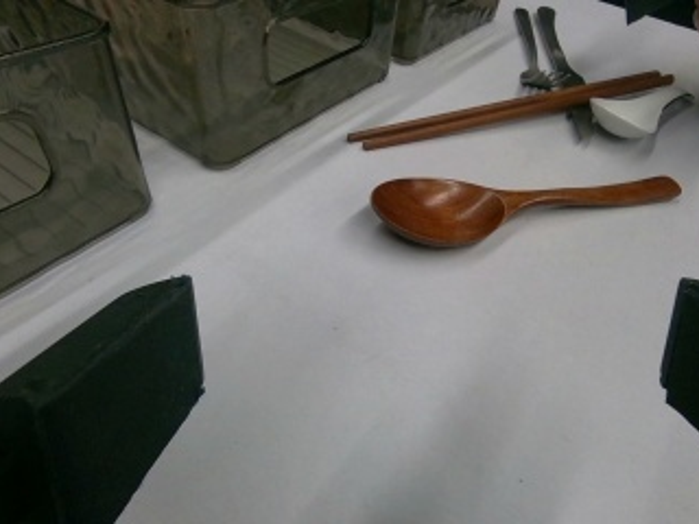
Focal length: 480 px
Which of the chopsticks at (516,105) and the wooden spoon at (494,206) is at the greater distance from the camera? Answer in a sentence.
=> The chopsticks are further.
Which of point (416,437) and point (645,204) is at the greater distance from the camera? Answer in a sentence.
=> Point (645,204) is further.
Which of point (662,446) and point (204,201) is at the greater distance from the camera? Answer in a sentence.
=> Point (204,201) is further.
Which of point (188,481) and point (510,274) is at the greater distance from the camera? Answer in a sentence.
=> Point (510,274) is further.
What distance is point (304,444) from the camera at? A rough figure will do. Answer in a sentence.
=> The camera is 15 cm from point (304,444).
Length of the straight line joining point (510,274) and the chopsticks at (516,105)? A rough figure will do. Tell me briefly.
=> approx 14 cm
